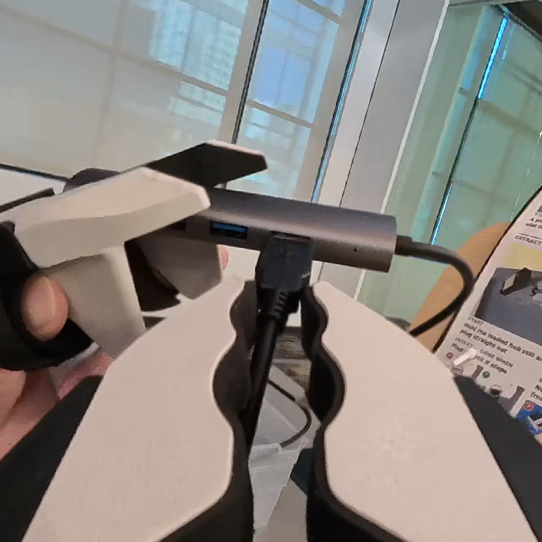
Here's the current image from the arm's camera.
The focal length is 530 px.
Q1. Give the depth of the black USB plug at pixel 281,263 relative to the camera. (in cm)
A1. 15.2 cm.

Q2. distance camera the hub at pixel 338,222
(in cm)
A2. 16.9 cm.

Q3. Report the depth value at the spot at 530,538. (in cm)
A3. 6.3 cm.

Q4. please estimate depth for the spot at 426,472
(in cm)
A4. 7.3 cm.

